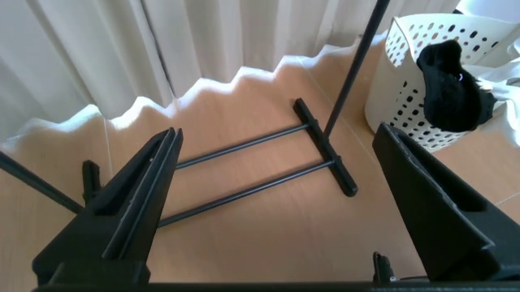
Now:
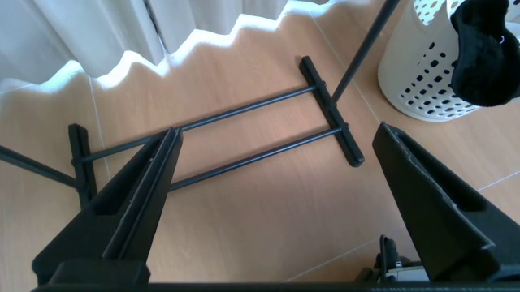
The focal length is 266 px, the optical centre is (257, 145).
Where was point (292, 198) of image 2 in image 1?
[291, 227]
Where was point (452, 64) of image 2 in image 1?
[424, 98]
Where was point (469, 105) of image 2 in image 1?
[447, 135]
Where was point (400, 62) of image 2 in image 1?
[382, 101]
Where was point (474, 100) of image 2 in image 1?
[446, 128]
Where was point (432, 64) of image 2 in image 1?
[408, 99]
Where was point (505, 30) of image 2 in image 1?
[462, 69]
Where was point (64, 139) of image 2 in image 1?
[78, 174]
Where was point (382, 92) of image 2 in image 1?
[370, 128]
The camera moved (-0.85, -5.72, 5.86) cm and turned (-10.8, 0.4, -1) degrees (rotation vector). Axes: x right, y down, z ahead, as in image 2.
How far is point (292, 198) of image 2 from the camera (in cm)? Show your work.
In image 1: (291, 227)
Lens distortion: small
With the camera's turn undone = (291, 227) rotated by (10.8, -0.4, 1) degrees = (287, 175)
Parallax in y = 175 − 198 = -23 px
Pixels from centre = 175 − 145 = 30 px
Depth = (focal length × move down − pixels from centre × move ahead) / parallax = (266 × (-5.72) − 30 × 5.86) / (-23) = (-1521.52 − 175.8) / (-23) = -1697.32 / (-23) = 73.8 cm
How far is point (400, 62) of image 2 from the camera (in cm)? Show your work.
In image 1: (382, 101)
Lens distortion: small
With the camera's turn undone = (382, 101) rotated by (10.8, -0.4, 1) degrees = (387, 50)
Parallax in x = 387 − 400 = -13 px
Pixels from centre = 387 − 257 = 130 px
Depth = (focal length × move right − pixels from centre × move ahead) / parallax = (266 × (-0.85) − 130 × 5.86) / (-13) = (-226.1 − 761.8) / (-13) = -987.9 / (-13) = 76.0 cm
